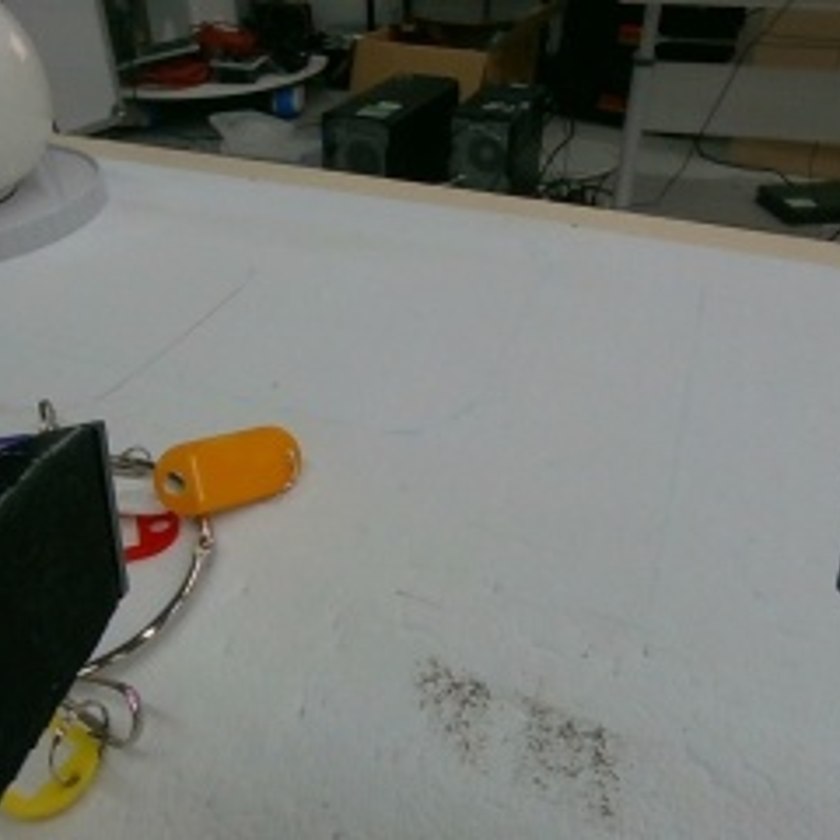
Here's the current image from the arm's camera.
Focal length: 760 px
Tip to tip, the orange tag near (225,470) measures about 1.8 inches.
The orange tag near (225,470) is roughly 0.8 inches across.
